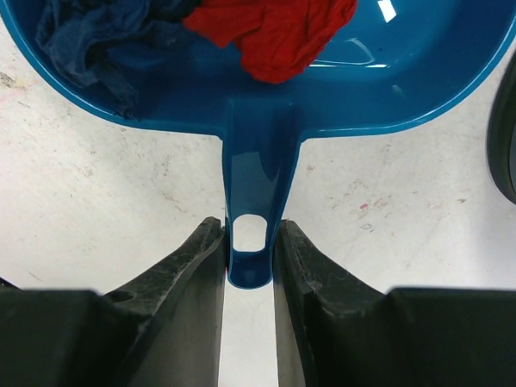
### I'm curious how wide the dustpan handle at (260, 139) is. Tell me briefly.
Probably around 19 millimeters.

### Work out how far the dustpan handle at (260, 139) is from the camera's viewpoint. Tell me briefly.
That's 105 millimeters.

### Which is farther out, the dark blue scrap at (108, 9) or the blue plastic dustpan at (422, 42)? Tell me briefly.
I'd go with the blue plastic dustpan.

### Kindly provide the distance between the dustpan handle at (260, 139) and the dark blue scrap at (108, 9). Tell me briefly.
Around 49 millimeters.

